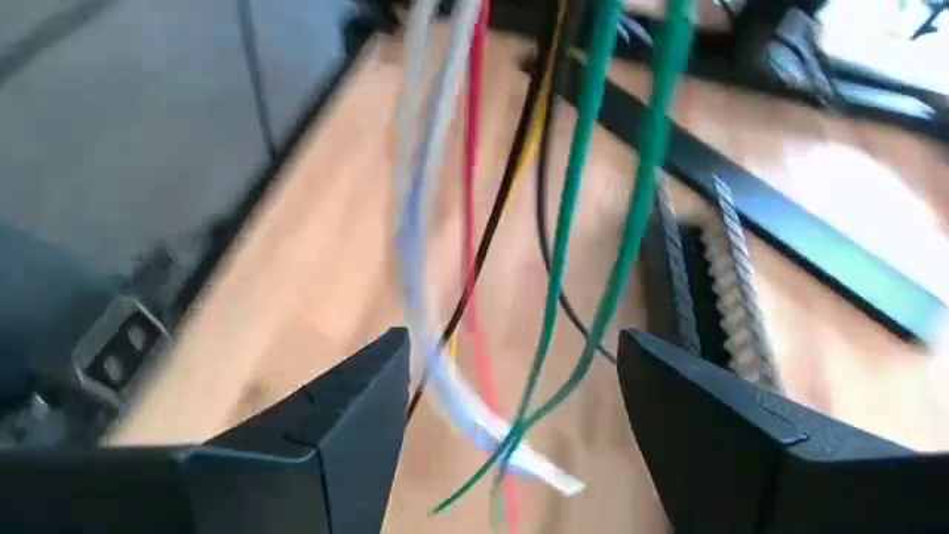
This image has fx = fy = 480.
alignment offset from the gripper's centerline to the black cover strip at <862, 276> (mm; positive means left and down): (-279, 75)
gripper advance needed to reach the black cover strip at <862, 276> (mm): 237
